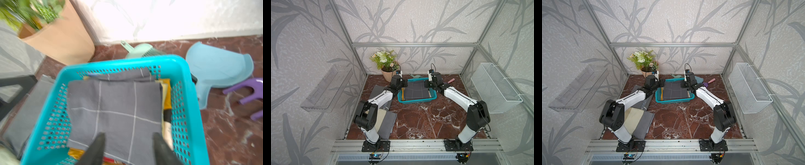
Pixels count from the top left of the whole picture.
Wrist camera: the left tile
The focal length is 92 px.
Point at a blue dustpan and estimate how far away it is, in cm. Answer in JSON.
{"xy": [218, 67], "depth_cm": 26.4}
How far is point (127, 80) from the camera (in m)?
0.26
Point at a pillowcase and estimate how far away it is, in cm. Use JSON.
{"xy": [116, 102], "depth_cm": 24.6}
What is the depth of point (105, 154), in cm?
21.3
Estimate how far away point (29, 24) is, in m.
0.30
